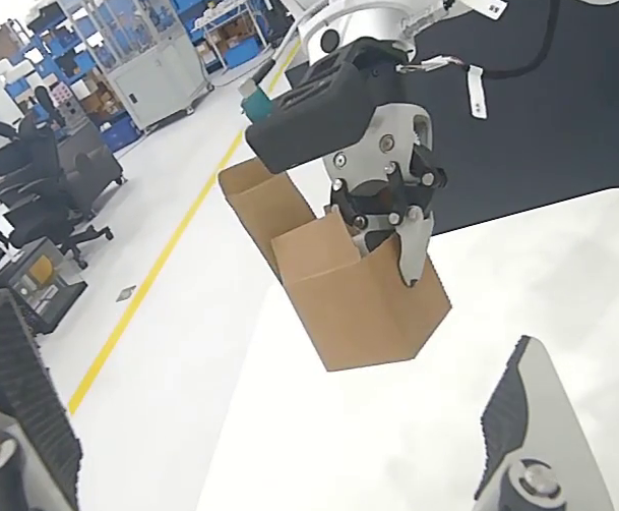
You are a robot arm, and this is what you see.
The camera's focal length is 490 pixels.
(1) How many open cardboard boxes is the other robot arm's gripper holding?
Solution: It is holding one open cardboard box.
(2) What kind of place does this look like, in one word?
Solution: Workshop
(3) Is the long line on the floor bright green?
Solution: No, it's yellow.
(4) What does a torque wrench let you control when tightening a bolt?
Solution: How much turning force is applied
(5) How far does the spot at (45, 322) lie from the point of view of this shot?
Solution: around 2807 millimeters
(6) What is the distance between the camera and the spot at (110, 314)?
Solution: around 2682 millimeters
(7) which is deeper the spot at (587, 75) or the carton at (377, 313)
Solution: the spot at (587, 75)
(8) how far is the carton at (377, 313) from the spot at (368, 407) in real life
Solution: around 303 millimeters
